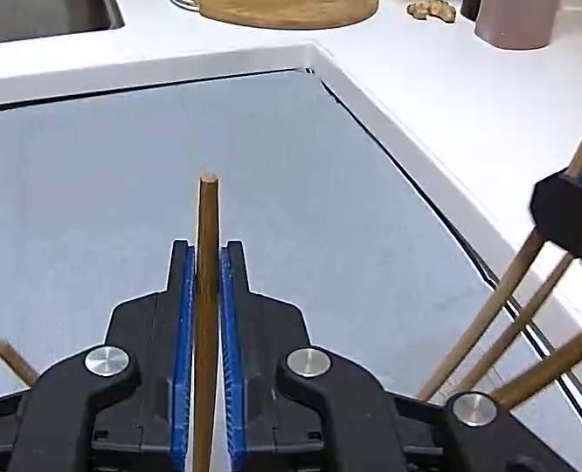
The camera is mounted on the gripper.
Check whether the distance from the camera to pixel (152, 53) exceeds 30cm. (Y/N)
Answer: Y.
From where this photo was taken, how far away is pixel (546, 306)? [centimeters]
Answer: The camera is 39.9cm from pixel (546, 306).
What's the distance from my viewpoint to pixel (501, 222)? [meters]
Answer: The depth is 0.449m.
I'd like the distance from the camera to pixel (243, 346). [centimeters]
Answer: Close to 8.9cm.
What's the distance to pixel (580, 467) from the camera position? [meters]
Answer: About 0.333m from the camera.
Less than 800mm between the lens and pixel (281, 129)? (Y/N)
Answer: Y.
